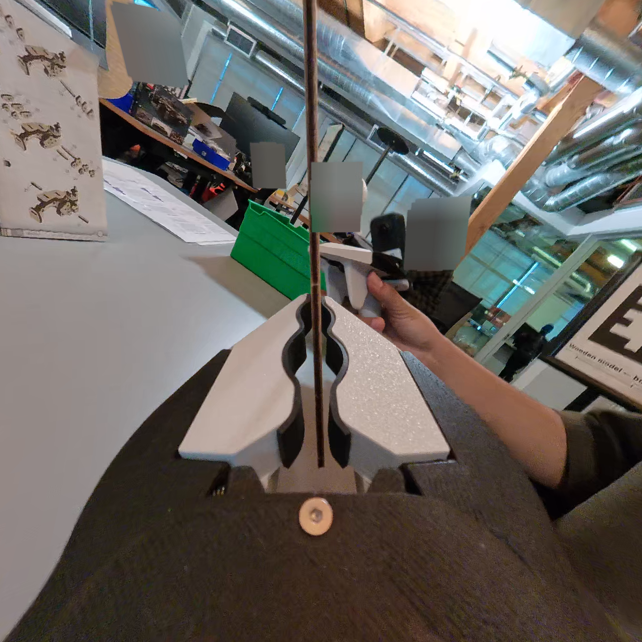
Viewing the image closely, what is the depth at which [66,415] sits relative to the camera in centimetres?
14.0

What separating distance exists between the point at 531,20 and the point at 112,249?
114.12 inches

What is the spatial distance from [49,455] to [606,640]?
0.590 feet

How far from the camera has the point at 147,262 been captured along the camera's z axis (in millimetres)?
318

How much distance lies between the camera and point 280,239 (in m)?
0.48

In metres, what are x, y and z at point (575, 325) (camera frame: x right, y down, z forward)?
(0.596, 0.010, 0.662)

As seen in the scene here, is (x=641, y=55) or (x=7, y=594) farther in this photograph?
(x=641, y=55)

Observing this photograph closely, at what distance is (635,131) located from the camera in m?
1.91

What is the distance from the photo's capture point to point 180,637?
0.123ft

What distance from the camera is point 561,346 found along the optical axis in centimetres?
67.0

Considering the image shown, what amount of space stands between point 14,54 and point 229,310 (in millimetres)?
252

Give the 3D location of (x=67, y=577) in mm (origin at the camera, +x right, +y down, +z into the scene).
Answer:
(-41, 42, 46)

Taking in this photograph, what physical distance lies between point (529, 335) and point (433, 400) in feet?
14.69

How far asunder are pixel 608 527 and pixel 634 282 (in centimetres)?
60.4

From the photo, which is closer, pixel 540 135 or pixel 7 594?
pixel 7 594

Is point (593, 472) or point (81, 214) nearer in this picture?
point (81, 214)

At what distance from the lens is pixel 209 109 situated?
227.1cm

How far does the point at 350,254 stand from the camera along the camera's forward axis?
0.27 m

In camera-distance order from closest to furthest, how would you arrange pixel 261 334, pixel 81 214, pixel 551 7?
pixel 261 334
pixel 81 214
pixel 551 7

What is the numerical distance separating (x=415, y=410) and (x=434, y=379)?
0.047 ft

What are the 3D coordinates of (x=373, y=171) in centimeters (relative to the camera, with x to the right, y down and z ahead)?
(57.8, -166.1, 315.6)

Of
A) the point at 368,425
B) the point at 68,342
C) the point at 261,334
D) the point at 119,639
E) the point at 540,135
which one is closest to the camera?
the point at 119,639

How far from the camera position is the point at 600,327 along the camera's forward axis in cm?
63.1
